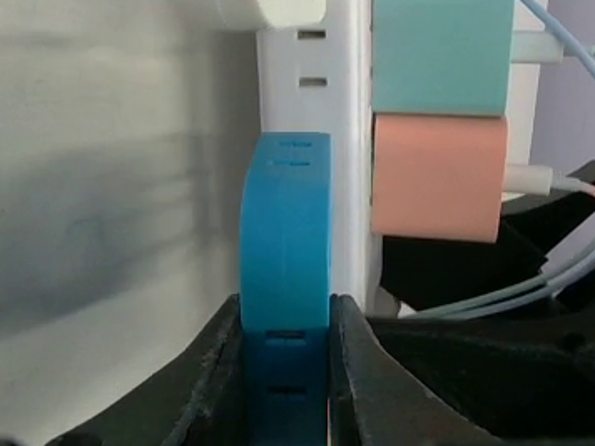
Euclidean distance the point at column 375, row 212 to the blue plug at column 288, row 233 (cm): 9.5
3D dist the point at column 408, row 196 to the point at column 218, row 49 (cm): 7.6
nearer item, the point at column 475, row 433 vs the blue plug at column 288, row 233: point at column 475, row 433
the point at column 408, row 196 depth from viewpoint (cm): 20.8
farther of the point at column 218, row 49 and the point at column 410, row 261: point at column 410, row 261
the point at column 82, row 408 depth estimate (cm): 18.1
